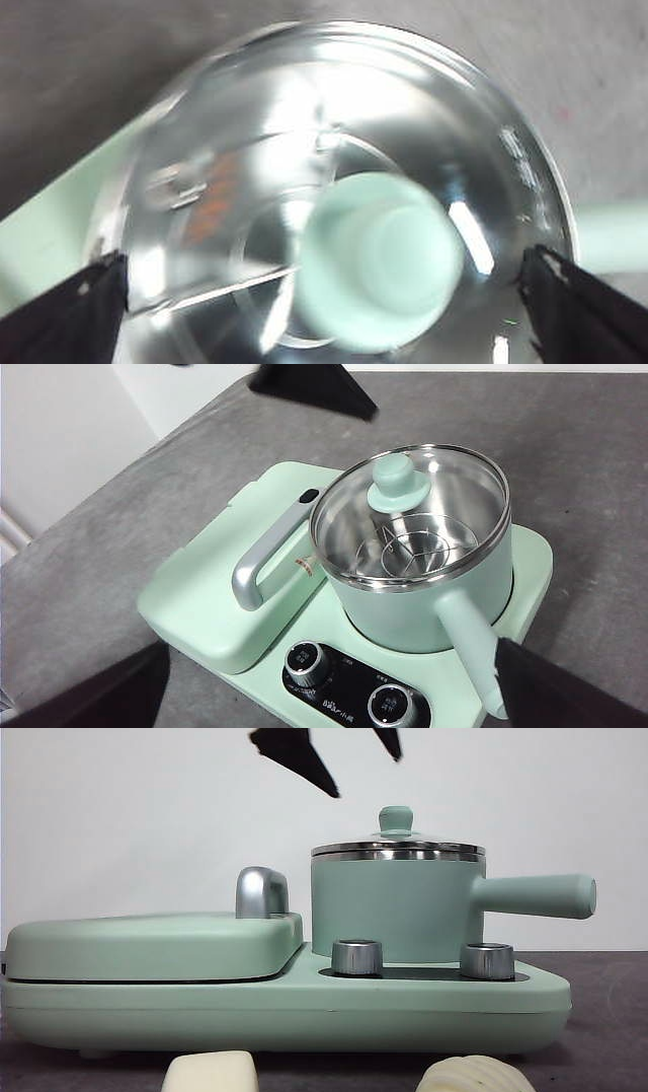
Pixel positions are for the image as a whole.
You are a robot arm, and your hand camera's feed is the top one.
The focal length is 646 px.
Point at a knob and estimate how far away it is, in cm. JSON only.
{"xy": [377, 260], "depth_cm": 16.5}
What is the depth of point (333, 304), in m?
0.178
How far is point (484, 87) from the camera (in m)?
0.229
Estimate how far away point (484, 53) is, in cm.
40.3
